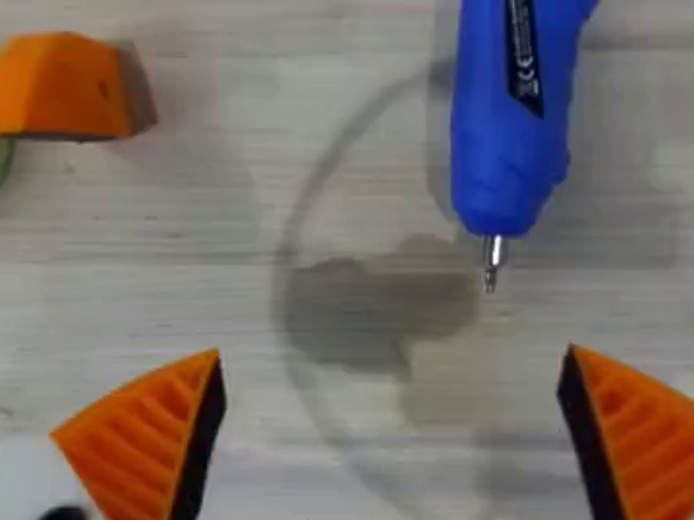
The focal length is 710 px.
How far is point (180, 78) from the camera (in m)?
0.31
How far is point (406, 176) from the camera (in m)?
0.32
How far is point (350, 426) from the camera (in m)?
0.34
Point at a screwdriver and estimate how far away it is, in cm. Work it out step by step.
Location: (515, 107)
Endpoints: (451, 135), (566, 146)
Size in the image = √((566 − 451)² + (146 − 135)²) = 116 px
Physical size ≈ 4.5 cm
Depth = focal length × physical size ÷ size in the image = 710 × 4.5 ÷ 116 = 27.5 cm
